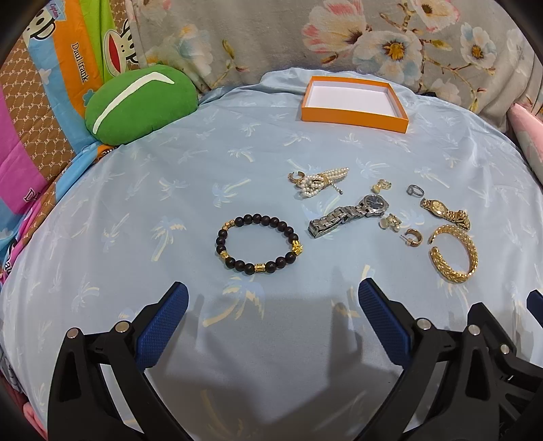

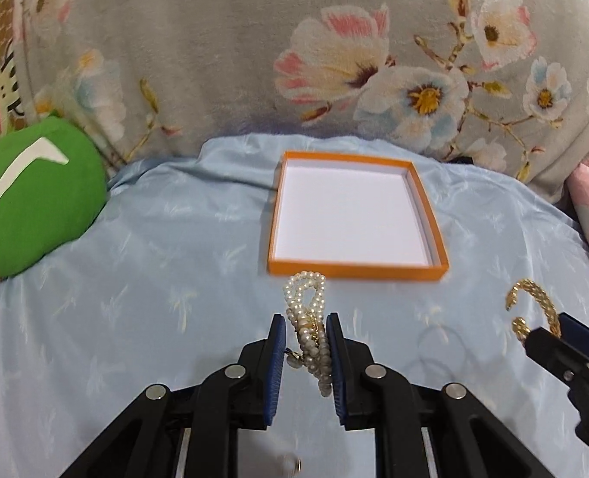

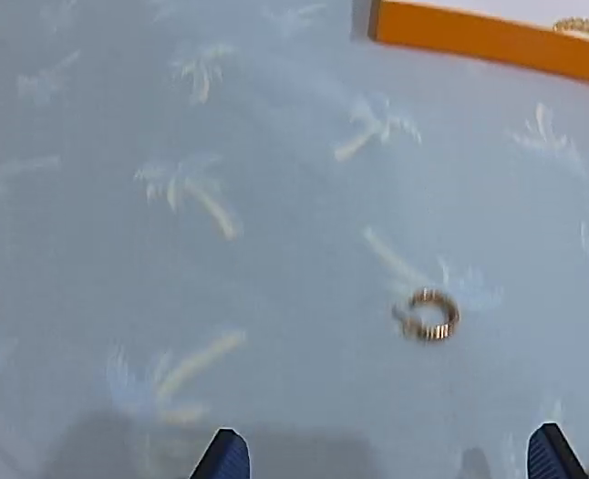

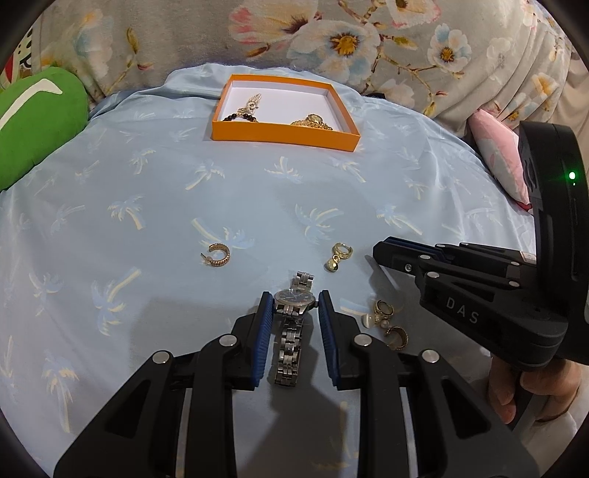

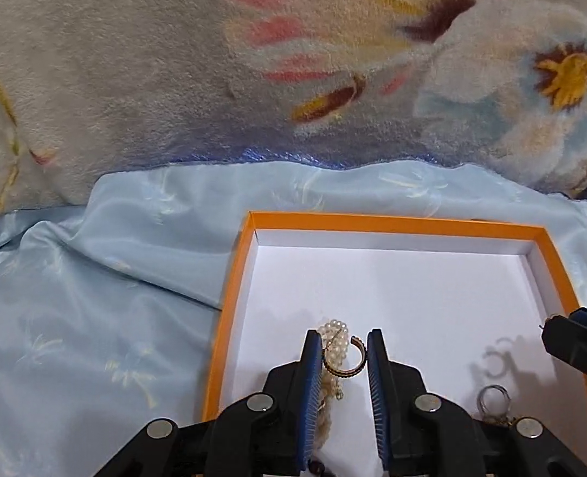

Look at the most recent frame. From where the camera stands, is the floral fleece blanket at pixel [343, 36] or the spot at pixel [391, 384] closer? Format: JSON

{"value": "spot at pixel [391, 384]"}

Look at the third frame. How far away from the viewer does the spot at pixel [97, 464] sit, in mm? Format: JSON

{"value_mm": 140}

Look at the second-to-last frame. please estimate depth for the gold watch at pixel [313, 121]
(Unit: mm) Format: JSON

{"value_mm": 326}

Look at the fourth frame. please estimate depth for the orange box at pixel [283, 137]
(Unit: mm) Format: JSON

{"value_mm": 282}

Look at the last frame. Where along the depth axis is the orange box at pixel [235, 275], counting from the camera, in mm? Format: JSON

{"value_mm": 181}

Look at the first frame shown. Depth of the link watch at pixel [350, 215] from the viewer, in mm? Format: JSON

{"value_mm": 168}

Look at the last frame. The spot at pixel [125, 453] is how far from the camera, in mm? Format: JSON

{"value_mm": 59}

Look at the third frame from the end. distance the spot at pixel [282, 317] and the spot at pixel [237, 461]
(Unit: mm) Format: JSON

{"value_mm": 71}

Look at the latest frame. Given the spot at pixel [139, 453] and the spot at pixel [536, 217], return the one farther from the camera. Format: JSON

{"value": "spot at pixel [536, 217]"}

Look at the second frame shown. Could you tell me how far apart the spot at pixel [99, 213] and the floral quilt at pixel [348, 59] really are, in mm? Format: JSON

{"value_mm": 491}

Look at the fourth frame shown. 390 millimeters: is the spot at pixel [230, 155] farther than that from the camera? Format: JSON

{"value": false}

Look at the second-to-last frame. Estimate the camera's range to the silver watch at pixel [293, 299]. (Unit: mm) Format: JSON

{"value_mm": 122}

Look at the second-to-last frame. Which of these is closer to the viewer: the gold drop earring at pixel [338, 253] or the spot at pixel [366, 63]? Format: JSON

{"value": "gold drop earring at pixel [338, 253]"}

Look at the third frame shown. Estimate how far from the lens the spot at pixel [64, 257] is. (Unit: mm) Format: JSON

{"value_mm": 192}

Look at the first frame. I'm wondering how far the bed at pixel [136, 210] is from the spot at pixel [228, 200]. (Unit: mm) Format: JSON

{"value_mm": 123}

